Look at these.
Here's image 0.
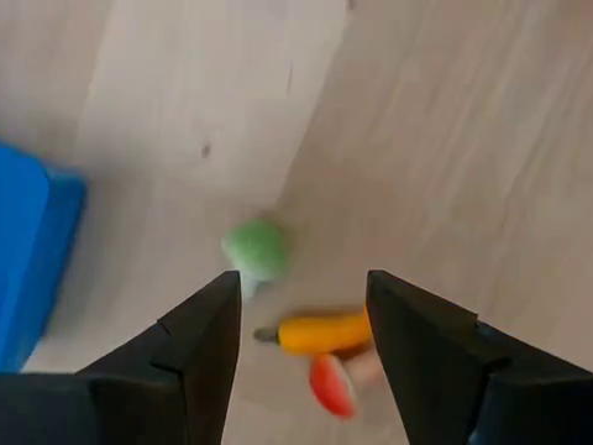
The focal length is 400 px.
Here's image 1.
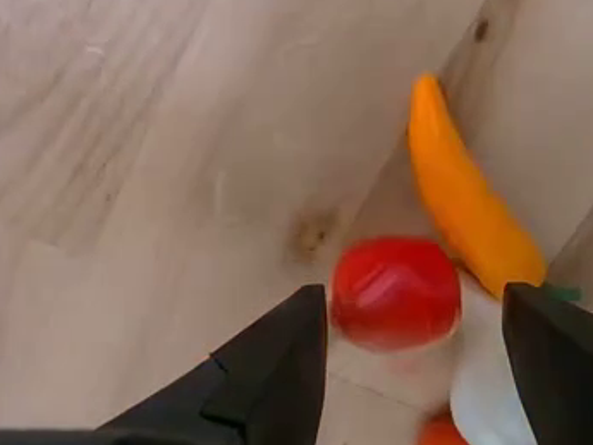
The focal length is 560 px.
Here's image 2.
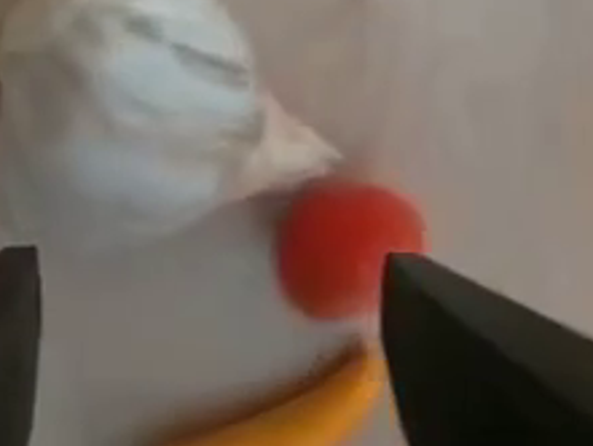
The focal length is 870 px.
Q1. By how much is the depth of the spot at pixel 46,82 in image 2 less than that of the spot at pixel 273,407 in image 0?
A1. 7.3 cm.

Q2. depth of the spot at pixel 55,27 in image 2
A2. 12.0 cm.

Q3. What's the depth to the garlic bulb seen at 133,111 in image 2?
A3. 11.8 cm.

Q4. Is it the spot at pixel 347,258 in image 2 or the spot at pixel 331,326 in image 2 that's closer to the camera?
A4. The spot at pixel 347,258 in image 2.

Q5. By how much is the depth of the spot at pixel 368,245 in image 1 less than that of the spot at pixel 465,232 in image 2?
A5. 7.0 cm.

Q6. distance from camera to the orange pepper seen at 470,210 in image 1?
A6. 11.0 cm.

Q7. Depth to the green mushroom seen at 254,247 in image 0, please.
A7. 15.4 cm.

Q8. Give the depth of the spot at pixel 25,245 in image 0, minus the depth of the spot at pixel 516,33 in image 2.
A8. -5.3 cm.

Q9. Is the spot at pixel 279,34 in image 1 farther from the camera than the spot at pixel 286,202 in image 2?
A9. No.

